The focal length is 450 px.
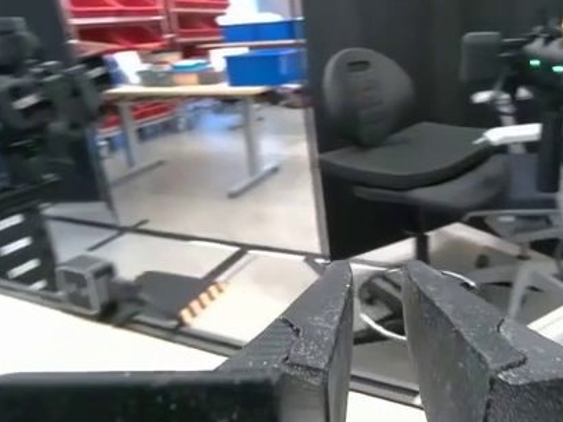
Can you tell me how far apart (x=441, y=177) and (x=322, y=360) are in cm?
103.5

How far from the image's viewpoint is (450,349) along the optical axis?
6.9 cm

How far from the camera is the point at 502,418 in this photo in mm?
52

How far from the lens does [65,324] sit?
0.456 metres

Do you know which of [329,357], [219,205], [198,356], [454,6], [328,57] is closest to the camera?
[329,357]

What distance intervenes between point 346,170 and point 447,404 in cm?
100.0

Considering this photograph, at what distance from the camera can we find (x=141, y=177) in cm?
317.1

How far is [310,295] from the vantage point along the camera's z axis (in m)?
0.084

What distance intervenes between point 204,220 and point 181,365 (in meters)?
2.033

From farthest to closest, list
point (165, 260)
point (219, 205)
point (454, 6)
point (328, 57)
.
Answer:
point (219, 205) → point (165, 260) → point (454, 6) → point (328, 57)

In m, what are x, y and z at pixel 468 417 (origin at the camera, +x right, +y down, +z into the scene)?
(0.027, 0.030, 0.063)

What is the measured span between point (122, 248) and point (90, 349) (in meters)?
1.883

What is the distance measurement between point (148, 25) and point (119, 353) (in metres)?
3.239

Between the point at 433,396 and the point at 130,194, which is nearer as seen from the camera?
the point at 433,396

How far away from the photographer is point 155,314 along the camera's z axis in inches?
17.88

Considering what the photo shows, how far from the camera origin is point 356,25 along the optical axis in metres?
1.126

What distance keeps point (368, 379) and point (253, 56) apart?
2.045m

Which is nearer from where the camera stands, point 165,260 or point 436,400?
point 436,400

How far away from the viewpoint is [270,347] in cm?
6.5

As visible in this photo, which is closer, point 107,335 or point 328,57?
point 107,335

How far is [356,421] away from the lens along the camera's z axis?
1.023 feet

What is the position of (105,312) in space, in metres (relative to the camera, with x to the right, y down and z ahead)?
(-0.171, 0.100, 0.466)

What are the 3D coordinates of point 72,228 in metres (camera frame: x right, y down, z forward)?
(-1.071, 0.092, 2.458)
